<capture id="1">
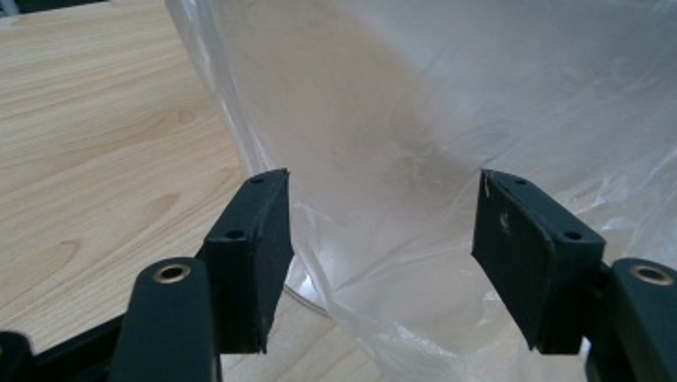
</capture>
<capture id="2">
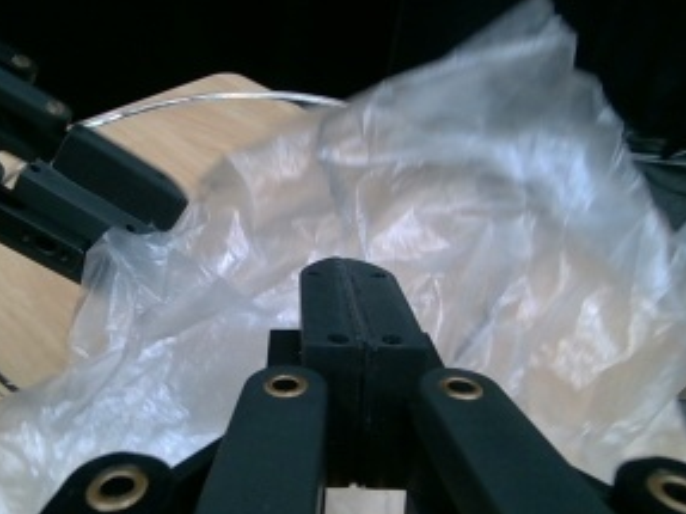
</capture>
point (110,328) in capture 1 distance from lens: 6.5 centimetres
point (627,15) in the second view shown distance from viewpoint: 172.8 centimetres
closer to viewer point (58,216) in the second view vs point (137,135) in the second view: Point (58,216) in the second view
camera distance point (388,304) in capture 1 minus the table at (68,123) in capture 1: -5.1 centimetres
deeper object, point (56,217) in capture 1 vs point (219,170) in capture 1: Point (219,170) in capture 1
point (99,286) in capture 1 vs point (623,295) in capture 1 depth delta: 12.1 centimetres
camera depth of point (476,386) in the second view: 7.2 centimetres
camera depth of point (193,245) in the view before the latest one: 20.2 centimetres
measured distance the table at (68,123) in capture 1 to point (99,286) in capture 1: 11.8 centimetres
